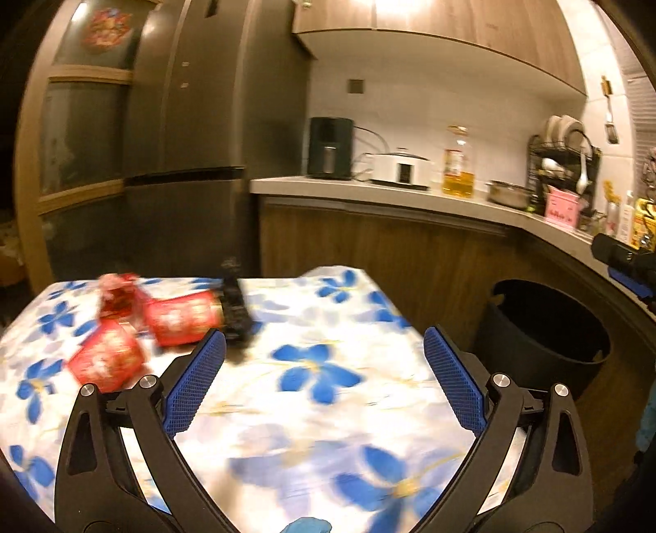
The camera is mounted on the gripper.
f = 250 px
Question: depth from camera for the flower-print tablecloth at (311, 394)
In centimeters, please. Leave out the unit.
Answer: 20.9

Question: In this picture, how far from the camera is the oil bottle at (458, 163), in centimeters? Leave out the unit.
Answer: 94.0

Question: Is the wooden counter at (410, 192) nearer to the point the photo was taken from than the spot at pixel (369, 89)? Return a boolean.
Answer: true

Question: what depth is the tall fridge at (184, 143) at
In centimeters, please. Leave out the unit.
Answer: 72.2

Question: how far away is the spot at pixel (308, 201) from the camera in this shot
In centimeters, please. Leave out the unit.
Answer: 83.6

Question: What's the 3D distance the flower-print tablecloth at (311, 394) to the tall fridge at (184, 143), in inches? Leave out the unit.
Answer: 35.3

